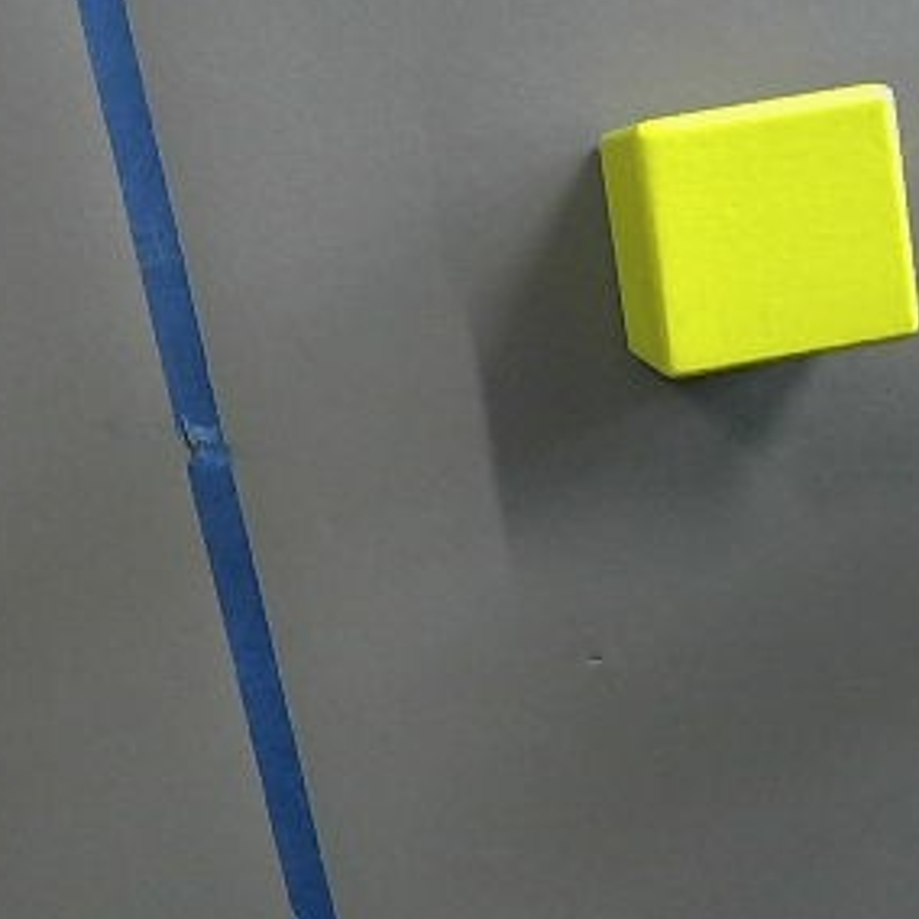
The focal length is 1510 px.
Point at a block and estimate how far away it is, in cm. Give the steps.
Pixel: (762, 211)
Opposite edges: (741, 104), (782, 356)
Apparent size = √((782 - 741)² + (356 - 104)²) = 255 px
Physical size ≈ 4.8 cm
Depth = focal length · physical size / apparent size = 1510 · 4.8 / 255 = 28.4 cm
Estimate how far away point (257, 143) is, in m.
0.326
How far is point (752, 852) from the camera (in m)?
0.353
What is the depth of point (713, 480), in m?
0.340
